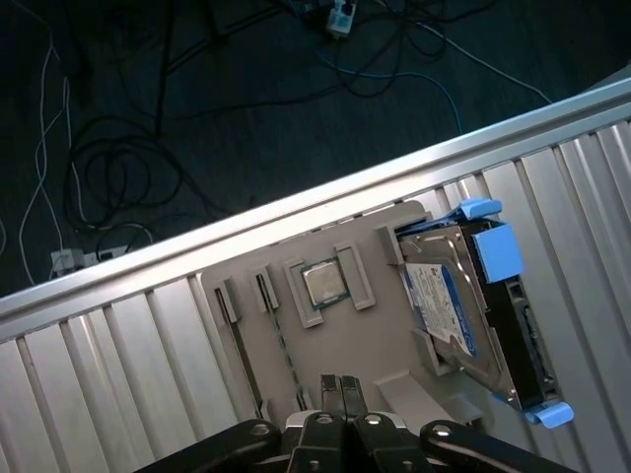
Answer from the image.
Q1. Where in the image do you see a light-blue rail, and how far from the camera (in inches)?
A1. (x=480, y=208), 7.5 inches

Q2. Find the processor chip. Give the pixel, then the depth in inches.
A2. (x=322, y=284), 13.2 inches

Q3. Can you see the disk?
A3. yep

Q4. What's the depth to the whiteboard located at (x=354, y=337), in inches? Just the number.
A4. not in frame

